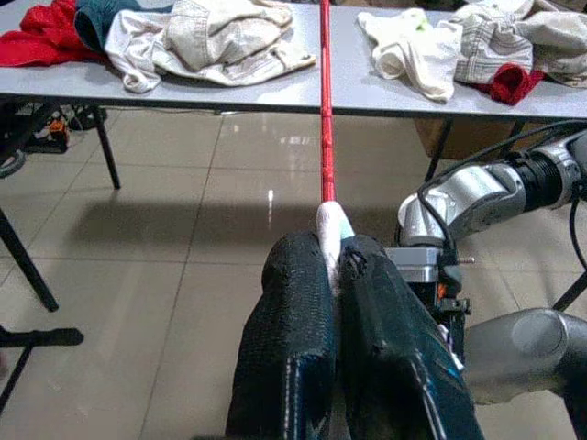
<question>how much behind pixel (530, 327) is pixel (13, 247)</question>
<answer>41.7 cm</answer>
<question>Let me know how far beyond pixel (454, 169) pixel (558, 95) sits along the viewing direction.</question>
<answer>34.6 cm</answer>
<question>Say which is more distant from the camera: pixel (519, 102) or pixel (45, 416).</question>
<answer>Pixel (45, 416)</answer>
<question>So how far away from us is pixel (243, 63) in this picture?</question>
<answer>69.1 cm</answer>
